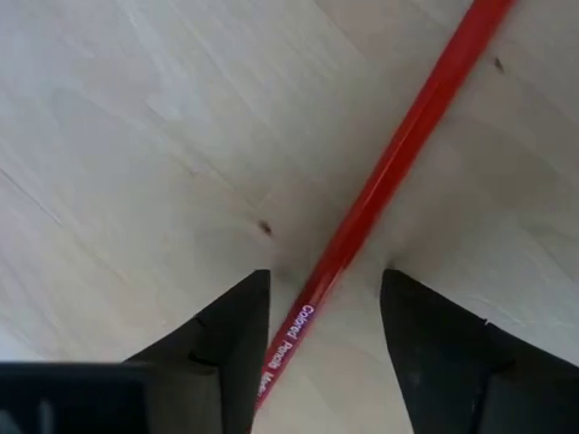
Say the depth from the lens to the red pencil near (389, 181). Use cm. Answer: 9.5 cm
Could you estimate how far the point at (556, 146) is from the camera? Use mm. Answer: 89 mm
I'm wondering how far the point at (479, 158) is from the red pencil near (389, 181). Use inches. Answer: 0.9 in
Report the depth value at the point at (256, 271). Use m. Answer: 0.101 m
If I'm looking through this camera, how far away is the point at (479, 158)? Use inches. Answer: 3.6 in
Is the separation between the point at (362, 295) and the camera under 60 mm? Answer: no
